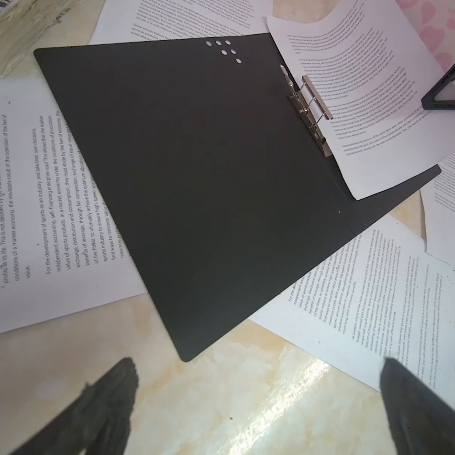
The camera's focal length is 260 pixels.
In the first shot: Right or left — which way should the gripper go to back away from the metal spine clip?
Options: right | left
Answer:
left
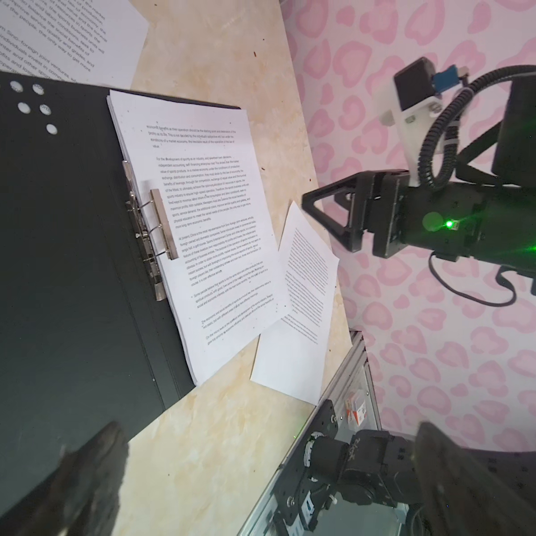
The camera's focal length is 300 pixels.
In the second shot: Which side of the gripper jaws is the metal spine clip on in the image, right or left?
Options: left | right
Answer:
left
